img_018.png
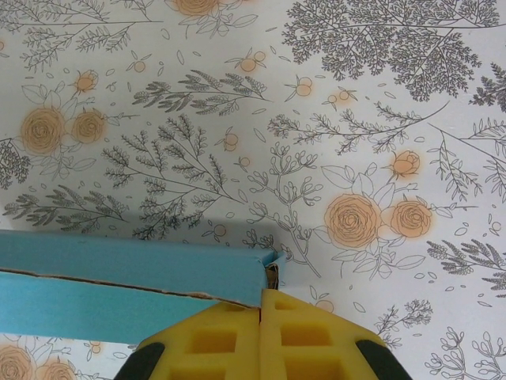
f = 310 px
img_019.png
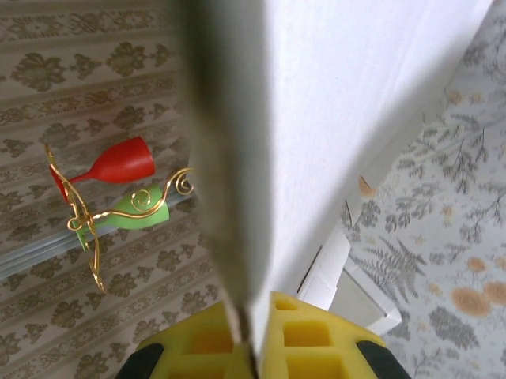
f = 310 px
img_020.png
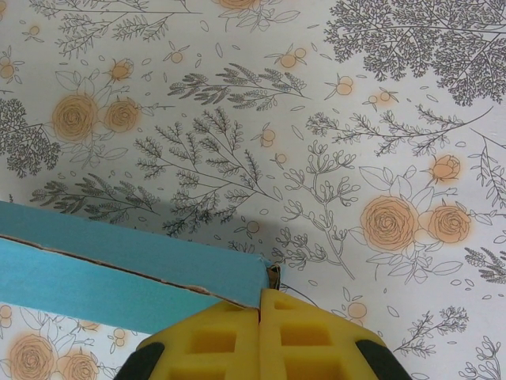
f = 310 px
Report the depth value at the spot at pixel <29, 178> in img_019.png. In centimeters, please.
roughly 60.9 cm
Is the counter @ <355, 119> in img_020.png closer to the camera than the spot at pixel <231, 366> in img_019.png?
no
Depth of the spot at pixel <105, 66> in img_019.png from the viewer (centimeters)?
roughly 52.0 cm
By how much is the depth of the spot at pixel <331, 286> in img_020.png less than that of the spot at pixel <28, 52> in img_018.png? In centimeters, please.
4.4 cm
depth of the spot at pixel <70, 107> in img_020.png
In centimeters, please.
roughly 25.5 cm
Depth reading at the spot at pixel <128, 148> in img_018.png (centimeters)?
roughly 24.7 cm
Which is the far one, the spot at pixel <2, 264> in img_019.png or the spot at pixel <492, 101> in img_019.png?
the spot at pixel <2, 264> in img_019.png
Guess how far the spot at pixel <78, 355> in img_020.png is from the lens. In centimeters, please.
roughly 23.6 cm
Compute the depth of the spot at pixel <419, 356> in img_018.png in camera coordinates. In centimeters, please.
roughly 21.1 cm
